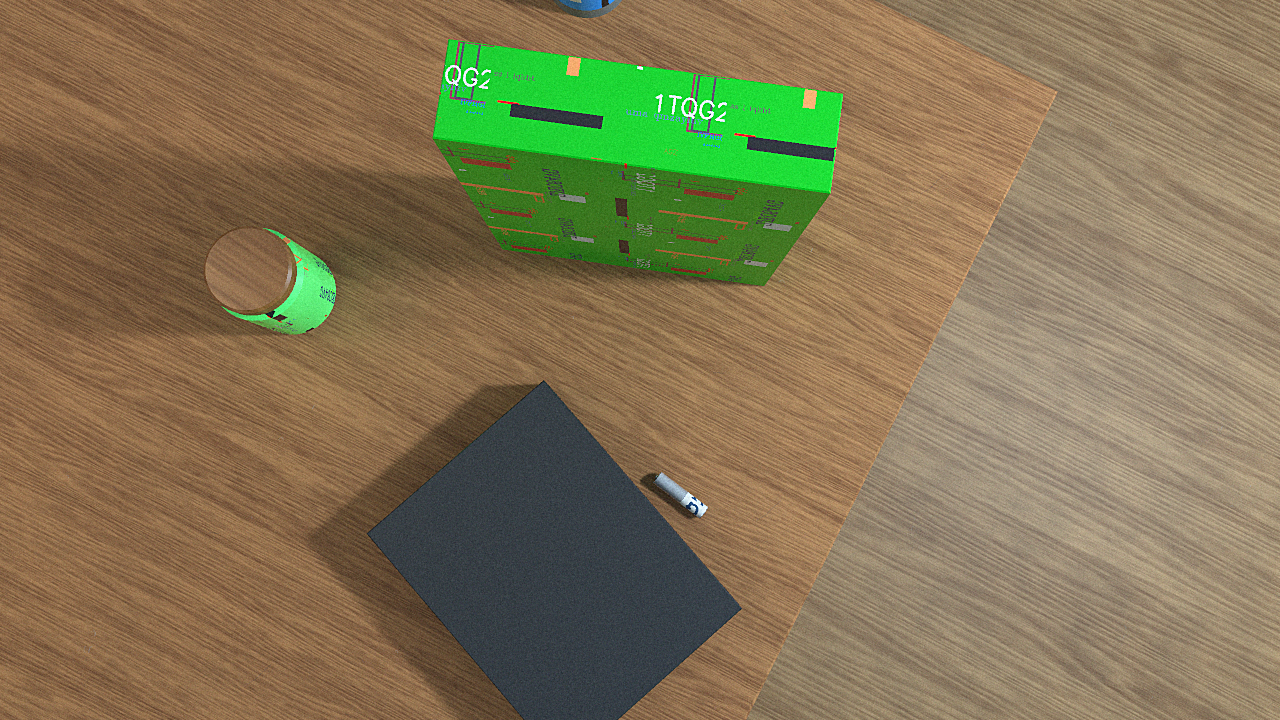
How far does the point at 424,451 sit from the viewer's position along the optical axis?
2.787ft

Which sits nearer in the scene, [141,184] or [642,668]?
[642,668]

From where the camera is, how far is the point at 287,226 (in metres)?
0.86

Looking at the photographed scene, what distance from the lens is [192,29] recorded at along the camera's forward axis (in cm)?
87.9

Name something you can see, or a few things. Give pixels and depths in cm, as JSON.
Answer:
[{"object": "box", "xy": [635, 160], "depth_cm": 56.6}]

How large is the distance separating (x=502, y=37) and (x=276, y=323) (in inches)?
11.22

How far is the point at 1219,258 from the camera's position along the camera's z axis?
5.253 feet

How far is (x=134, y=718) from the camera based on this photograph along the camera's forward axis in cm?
83.1

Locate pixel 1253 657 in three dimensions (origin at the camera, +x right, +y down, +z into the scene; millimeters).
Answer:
(847, 411, 1550)

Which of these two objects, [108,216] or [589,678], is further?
[108,216]

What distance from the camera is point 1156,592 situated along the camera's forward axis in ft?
5.11

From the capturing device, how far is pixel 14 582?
840 millimetres

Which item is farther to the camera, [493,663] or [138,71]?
[138,71]

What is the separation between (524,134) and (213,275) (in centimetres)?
29.8

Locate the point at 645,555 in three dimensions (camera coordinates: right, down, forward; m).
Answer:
(0.004, 0.140, 0.805)

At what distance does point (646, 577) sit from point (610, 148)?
35.5cm

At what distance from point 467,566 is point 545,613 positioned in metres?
0.07

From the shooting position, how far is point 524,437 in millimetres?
813
